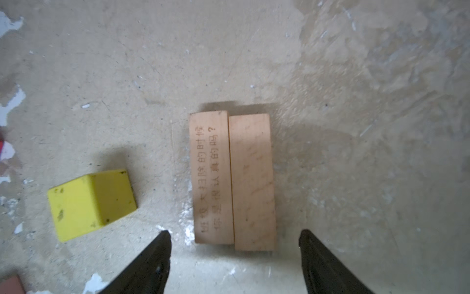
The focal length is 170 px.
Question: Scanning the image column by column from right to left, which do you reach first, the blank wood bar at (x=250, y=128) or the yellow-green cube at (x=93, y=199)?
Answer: The blank wood bar.

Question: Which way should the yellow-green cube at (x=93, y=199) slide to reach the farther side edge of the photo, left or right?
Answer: Right.

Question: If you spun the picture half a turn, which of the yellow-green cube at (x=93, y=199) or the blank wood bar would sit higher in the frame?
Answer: The yellow-green cube.

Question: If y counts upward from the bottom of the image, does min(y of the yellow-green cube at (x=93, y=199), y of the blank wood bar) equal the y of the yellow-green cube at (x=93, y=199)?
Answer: Yes.

